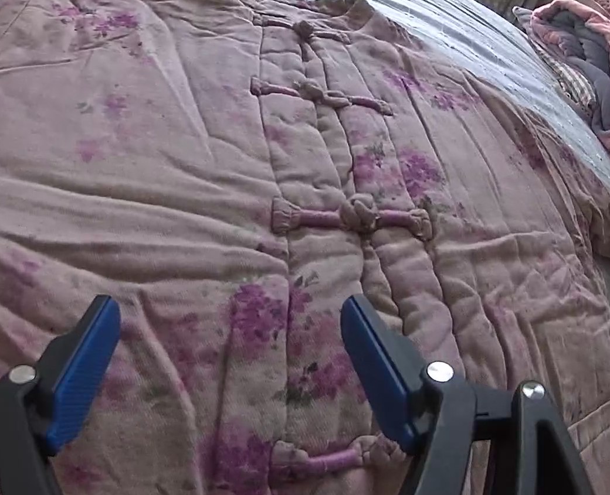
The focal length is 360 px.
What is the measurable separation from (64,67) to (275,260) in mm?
188

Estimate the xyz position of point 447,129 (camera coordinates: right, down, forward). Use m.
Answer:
(0.125, -0.096, 0.281)

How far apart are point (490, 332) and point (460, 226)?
71 mm

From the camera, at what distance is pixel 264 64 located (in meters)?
0.255

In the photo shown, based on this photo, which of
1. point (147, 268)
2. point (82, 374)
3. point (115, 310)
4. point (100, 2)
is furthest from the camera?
point (100, 2)

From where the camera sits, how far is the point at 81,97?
17.0 cm

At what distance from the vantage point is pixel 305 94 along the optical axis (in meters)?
0.251

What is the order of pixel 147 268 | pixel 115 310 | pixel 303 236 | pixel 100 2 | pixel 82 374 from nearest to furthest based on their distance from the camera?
pixel 82 374
pixel 115 310
pixel 147 268
pixel 303 236
pixel 100 2

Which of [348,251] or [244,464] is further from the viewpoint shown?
[348,251]

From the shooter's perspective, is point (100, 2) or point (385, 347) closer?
point (385, 347)

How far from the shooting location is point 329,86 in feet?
0.876

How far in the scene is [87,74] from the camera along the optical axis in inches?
7.13

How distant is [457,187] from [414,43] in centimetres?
24.4

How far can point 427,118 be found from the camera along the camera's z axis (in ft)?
0.922

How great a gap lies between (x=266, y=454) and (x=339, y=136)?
0.193 meters

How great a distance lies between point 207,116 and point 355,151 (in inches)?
3.83

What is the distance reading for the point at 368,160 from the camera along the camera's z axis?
0.230m

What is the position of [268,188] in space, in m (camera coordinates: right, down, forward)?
(-0.019, -0.031, 0.188)

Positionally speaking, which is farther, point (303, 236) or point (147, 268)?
point (303, 236)

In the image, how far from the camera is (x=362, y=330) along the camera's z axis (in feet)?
0.332

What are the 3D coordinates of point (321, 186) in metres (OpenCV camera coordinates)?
(0.009, -0.034, 0.202)

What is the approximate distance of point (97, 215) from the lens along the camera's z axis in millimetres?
137

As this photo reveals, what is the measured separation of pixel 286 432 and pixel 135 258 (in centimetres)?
9.3
